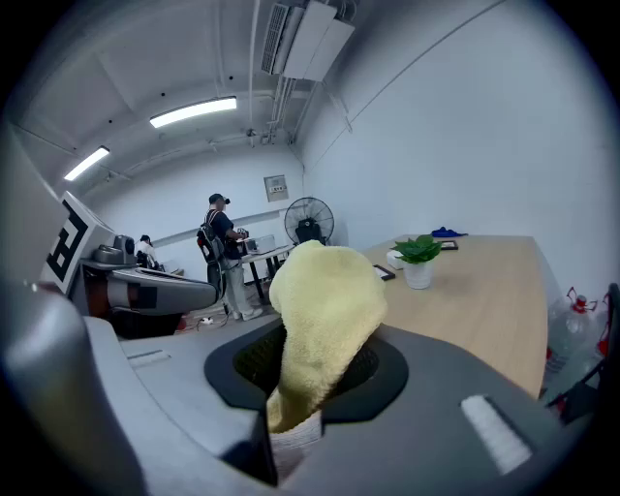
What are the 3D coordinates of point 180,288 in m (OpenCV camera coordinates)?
(-0.115, 0.039, 0.101)

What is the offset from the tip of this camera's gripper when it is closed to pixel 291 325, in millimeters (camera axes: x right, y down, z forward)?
(-4, -6, -28)

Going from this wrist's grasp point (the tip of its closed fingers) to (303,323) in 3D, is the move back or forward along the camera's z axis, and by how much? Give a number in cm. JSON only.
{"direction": "back", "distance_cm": 3.0}

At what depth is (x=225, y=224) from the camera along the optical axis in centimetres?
156.3

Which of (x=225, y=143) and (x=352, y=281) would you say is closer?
(x=352, y=281)

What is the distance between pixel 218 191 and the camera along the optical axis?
2.772 m

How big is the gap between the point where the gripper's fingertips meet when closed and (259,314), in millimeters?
2024

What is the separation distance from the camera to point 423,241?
0.397m

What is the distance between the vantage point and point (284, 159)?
3118 millimetres

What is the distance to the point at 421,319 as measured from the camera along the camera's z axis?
0.275 m

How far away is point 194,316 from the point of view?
193.0cm

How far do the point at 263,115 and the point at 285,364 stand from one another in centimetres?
329.4

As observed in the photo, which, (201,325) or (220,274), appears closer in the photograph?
(220,274)

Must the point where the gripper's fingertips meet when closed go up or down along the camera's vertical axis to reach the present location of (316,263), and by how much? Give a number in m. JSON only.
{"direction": "up", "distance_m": 0.041}

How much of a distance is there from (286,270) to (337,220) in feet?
7.947

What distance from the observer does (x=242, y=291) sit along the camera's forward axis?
169.2 cm

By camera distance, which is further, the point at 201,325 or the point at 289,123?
the point at 289,123

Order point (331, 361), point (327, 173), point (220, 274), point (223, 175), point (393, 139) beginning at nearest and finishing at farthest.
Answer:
point (331, 361)
point (393, 139)
point (220, 274)
point (327, 173)
point (223, 175)

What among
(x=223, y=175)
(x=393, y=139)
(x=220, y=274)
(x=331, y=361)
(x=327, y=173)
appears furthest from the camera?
(x=223, y=175)

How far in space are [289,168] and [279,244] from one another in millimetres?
1800

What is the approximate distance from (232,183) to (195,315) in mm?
2699

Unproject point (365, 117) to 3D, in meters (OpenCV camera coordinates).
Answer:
(0.581, -1.338, 1.204)

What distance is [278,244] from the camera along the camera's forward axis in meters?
3.255

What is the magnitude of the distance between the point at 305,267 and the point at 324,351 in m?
0.051

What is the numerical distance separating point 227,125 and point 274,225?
225.9 cm

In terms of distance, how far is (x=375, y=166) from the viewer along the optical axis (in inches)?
53.33

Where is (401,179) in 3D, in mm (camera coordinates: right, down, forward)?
(814, -580, 1126)
